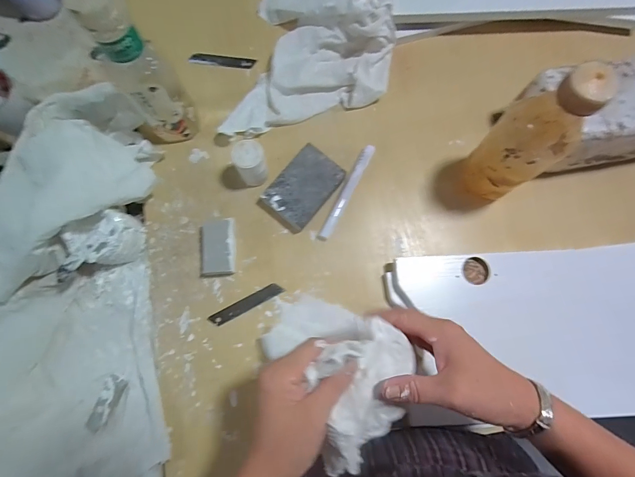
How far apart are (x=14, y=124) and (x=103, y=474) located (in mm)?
468

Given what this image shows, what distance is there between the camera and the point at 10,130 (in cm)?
45.2

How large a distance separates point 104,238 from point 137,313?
4.12 inches

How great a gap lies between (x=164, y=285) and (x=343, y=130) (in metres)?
0.324

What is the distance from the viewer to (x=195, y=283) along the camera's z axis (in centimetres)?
43.1

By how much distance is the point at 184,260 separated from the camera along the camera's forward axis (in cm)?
43.6

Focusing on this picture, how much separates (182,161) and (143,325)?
0.223 metres

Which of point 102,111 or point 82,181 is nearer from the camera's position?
point 82,181

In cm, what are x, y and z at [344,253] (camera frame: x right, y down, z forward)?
(3.6, 2.0, 44.8)

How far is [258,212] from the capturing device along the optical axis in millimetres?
453

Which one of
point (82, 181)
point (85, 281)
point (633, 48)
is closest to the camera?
point (82, 181)

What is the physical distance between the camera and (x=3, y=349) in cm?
42.0

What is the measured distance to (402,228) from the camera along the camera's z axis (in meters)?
0.453

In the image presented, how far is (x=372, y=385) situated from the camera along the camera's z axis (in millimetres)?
288

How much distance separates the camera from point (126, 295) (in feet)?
1.440

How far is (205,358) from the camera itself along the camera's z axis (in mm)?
417

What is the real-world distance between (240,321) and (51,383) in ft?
0.797

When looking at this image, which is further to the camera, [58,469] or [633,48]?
[633,48]

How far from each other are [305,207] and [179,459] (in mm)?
335

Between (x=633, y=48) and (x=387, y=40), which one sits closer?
(x=387, y=40)

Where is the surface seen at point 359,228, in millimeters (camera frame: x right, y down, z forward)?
(57, -14, 454)

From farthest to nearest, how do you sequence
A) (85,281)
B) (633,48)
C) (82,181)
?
1. (633,48)
2. (85,281)
3. (82,181)

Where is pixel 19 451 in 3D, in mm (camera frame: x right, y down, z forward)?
(-354, 252, 398)
